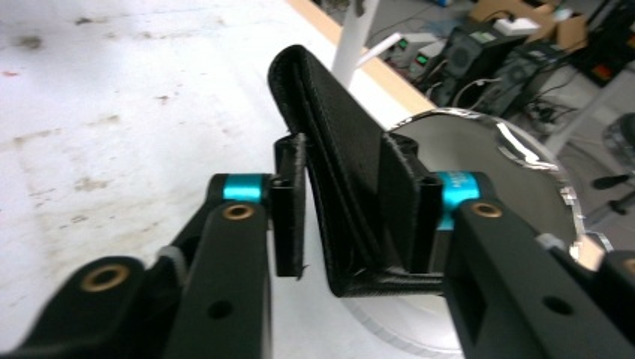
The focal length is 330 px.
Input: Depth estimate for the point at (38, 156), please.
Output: ~25.5 centimetres
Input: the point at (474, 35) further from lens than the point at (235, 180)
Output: yes
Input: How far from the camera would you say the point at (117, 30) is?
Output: ~38.0 centimetres
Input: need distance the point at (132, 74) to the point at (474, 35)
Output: ~139.1 centimetres
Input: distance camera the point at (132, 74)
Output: ~33.8 centimetres
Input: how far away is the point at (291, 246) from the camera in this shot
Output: ~9.0 centimetres
